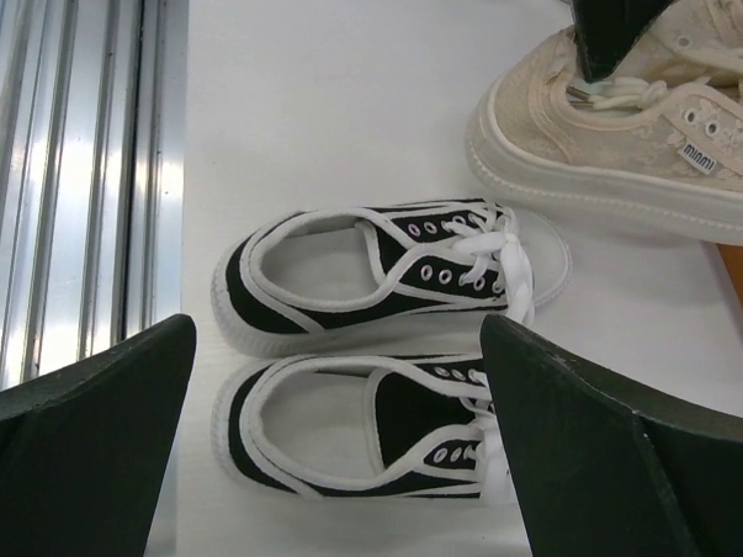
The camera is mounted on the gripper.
Seen from the wrist camera, the beige shoe at (640, 149) is offset from the fingertips by 16.6 centimeters right.
To be level with the beige shoe at (640, 149), the gripper must still advance 13.8 centimeters.
